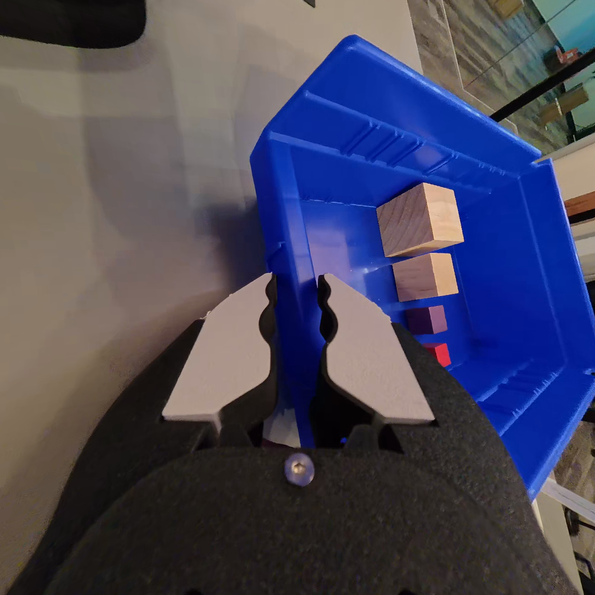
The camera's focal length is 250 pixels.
The range from the camera to the surface at (x=247, y=69) is 20 cm.
The range from the camera to the surface at (x=1, y=434) is 10 cm.
The range from the camera to the surface at (x=106, y=375) is 12 cm.
The range from the camera to the surface at (x=593, y=304) is 155 cm.
The range from the camera to the surface at (x=138, y=237) is 14 cm.
The range from the camera to the surface at (x=310, y=269) is 14 cm.
